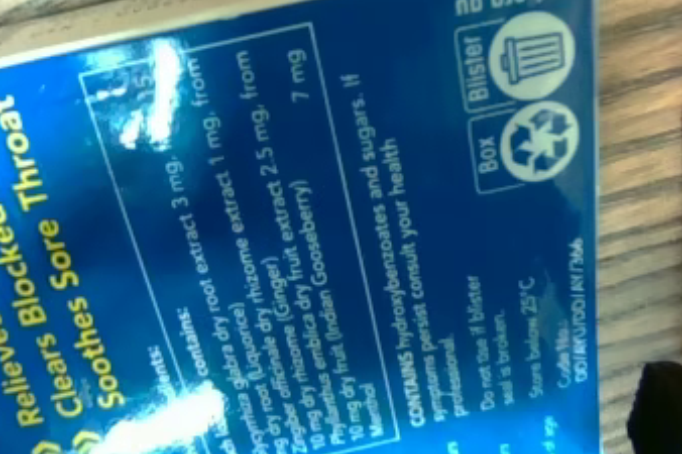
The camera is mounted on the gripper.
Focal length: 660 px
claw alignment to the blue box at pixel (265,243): 0.2 inches left, 1.3 inches up
